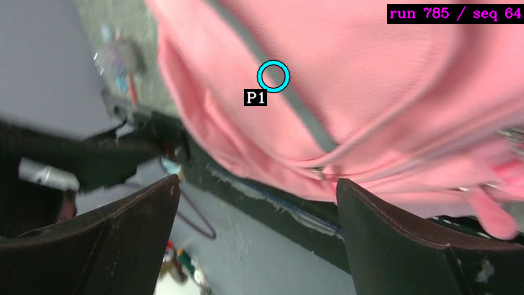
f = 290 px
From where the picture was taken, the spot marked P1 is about 0.17 meters away.
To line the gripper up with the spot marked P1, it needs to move 0.01 meters right.
